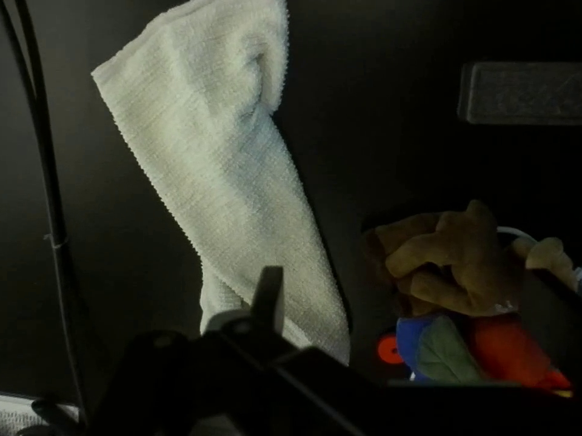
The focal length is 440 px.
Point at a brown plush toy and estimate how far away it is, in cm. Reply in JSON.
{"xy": [451, 268], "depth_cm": 38.3}
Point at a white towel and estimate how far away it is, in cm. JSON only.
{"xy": [189, 83], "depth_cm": 36.1}
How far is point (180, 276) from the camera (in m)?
0.47
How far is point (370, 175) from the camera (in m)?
0.41
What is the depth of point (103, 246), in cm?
46.0
